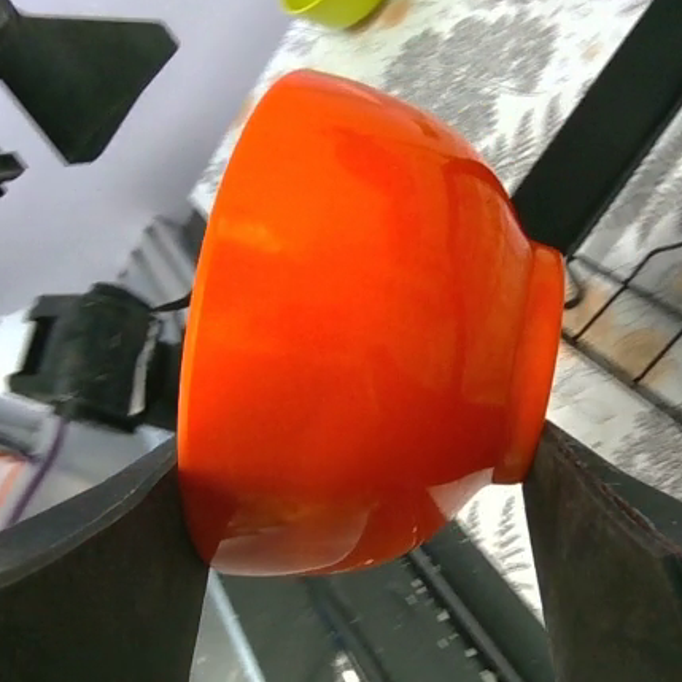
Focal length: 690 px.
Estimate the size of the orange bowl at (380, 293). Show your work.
Real span ≈ 8.9 cm
Edge pixels: (330, 571), (412, 107)
Span in pixels = √((412 − 330)² + (571 − 107)²) = 471 px
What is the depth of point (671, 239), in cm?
31.1
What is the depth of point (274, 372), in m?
0.11
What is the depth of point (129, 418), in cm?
42.9
